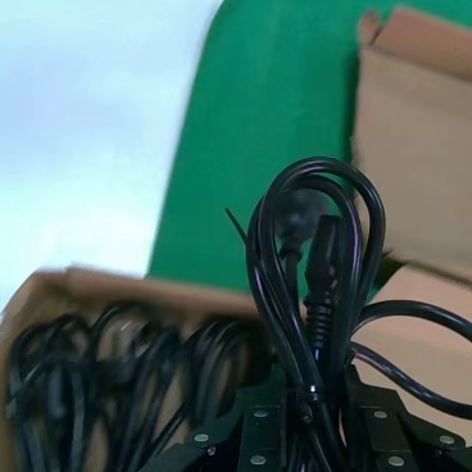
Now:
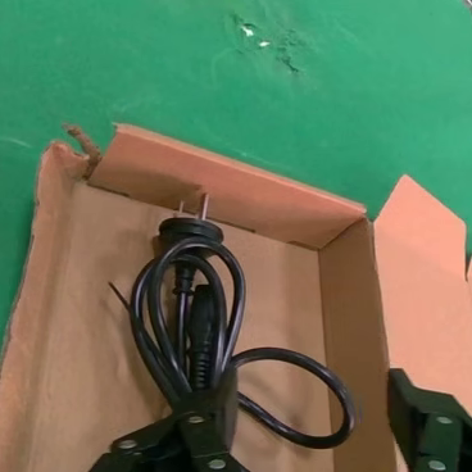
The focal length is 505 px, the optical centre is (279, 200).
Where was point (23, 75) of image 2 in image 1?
out of view
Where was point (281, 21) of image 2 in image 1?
out of view
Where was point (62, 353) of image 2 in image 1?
[368, 129]
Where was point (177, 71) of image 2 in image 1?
out of view
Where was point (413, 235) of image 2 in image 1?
out of view
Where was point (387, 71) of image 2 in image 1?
out of view
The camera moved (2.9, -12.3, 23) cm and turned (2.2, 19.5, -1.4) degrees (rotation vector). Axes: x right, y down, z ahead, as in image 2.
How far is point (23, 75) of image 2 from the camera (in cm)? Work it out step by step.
Same point in image 1: out of view, so can't triangulate
Depth ≈ 29.8 cm
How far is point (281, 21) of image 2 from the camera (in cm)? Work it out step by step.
Same point in image 1: out of view, so can't triangulate
Depth ≈ 47.2 cm
